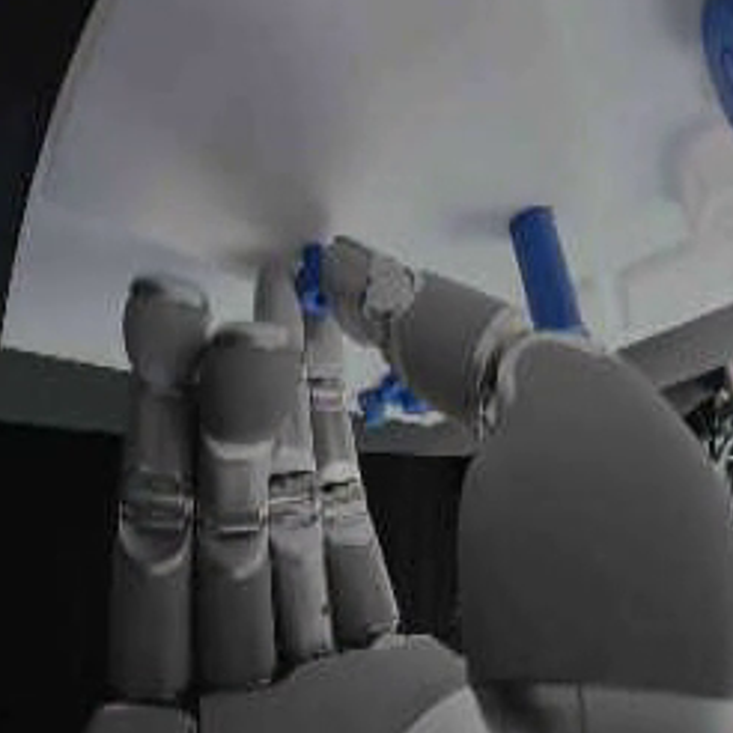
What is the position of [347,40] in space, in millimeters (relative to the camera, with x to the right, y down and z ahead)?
(-5, -59, 80)

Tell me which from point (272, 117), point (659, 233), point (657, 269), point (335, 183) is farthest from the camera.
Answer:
point (657, 269)

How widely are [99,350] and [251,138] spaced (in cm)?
12.7

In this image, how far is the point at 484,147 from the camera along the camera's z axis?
0.114 meters

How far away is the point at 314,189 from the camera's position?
11.9 cm

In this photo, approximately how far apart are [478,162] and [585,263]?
0.096 metres

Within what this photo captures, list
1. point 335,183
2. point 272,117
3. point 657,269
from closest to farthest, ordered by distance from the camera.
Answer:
point 272,117 < point 335,183 < point 657,269

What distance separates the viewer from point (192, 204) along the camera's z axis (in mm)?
113

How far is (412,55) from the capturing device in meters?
0.085

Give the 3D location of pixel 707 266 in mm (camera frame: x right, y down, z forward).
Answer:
(208, -55, 187)

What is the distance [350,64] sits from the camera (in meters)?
0.086

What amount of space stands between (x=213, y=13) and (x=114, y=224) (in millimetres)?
66

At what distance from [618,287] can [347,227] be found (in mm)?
168

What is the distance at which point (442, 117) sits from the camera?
0.103 meters

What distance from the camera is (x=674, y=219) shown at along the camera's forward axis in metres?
0.148

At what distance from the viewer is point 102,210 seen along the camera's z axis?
0.103 m

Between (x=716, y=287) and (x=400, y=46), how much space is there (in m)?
0.276

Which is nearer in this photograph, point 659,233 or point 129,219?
point 129,219

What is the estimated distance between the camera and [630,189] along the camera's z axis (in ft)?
0.433

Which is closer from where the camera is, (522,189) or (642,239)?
(522,189)

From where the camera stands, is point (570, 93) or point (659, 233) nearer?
point (570, 93)

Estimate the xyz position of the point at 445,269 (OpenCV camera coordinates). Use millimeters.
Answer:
(34, -34, 171)
